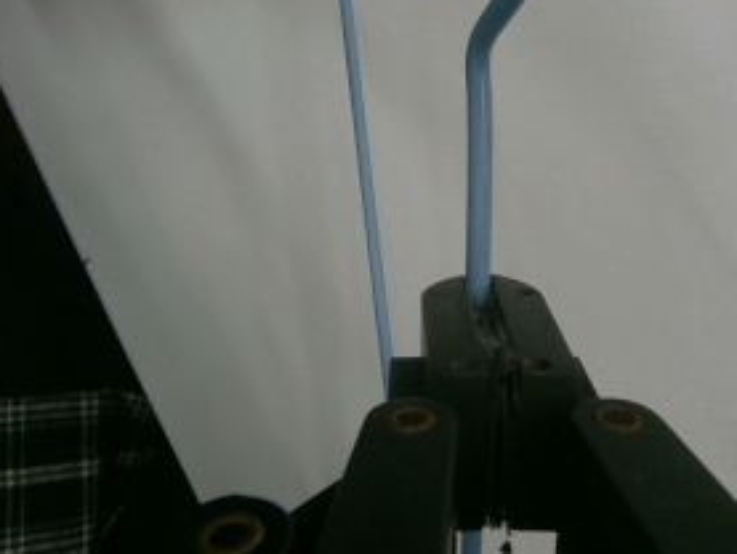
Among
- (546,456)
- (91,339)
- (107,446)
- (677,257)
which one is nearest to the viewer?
(546,456)

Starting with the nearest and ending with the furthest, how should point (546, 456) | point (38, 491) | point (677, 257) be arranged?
1. point (546, 456)
2. point (677, 257)
3. point (38, 491)

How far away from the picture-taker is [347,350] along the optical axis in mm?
256

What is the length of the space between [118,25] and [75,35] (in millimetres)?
22

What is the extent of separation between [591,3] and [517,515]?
28.4 cm

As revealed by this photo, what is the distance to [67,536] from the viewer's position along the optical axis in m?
0.274

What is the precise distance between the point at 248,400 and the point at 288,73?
159mm

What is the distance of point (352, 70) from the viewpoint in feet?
0.940

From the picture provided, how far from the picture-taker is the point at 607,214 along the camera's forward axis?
25.7 centimetres

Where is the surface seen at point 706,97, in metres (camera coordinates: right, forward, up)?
(0.163, 0.265, 0.087)

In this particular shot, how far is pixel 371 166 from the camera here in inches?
10.87

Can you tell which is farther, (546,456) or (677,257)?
(677,257)

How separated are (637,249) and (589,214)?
0.027m

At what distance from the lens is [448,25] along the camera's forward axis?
0.290m

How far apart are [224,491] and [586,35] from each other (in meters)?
0.271

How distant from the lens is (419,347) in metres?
0.252

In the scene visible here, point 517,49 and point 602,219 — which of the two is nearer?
point 602,219

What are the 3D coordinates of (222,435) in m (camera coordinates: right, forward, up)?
(-0.062, 0.253, -0.068)

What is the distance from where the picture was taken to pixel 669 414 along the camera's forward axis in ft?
0.763

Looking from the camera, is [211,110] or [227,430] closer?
[227,430]

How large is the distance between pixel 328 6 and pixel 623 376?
230 millimetres

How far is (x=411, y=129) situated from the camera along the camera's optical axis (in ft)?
0.913

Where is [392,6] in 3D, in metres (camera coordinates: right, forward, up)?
(0.013, 0.296, 0.137)
